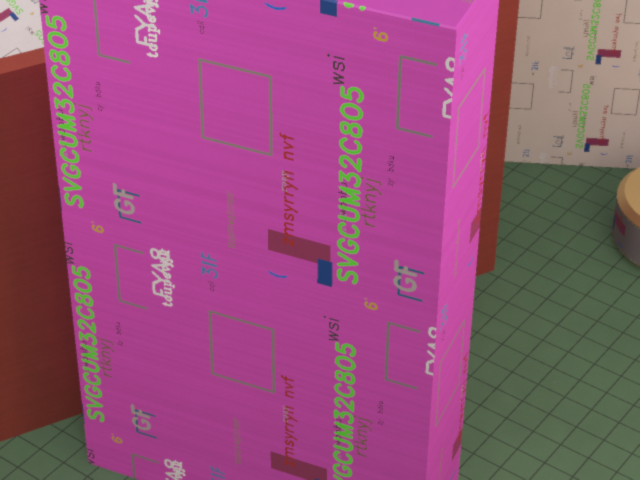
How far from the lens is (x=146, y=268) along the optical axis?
2.509ft

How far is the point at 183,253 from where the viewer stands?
74.9 cm

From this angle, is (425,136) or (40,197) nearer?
(425,136)

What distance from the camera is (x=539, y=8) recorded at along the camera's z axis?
1.014 metres

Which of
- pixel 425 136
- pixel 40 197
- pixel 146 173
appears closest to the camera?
pixel 425 136

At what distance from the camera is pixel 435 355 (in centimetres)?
72.5

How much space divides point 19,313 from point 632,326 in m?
0.351

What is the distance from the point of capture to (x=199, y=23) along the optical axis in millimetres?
671

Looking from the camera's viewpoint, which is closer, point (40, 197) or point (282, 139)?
point (282, 139)

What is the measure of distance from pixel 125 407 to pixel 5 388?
73 mm

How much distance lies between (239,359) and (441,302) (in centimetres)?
11.3

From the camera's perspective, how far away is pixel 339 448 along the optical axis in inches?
30.77

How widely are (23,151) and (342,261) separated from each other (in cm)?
17.2

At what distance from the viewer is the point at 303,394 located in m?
0.770

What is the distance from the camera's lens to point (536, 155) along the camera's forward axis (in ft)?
3.541

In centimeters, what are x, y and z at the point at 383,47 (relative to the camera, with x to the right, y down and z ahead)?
(2.4, -7.4, 64.1)

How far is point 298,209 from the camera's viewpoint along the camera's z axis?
706 mm

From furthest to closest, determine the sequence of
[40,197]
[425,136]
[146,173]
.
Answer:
1. [40,197]
2. [146,173]
3. [425,136]

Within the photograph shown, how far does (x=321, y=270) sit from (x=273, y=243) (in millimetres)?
24

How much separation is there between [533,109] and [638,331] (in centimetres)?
17.7

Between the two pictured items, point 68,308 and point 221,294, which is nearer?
point 221,294

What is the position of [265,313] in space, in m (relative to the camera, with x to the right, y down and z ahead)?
(-0.024, 0.033, 0.750)

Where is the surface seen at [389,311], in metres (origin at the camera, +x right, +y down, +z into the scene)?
(0.030, 0.031, 0.719)
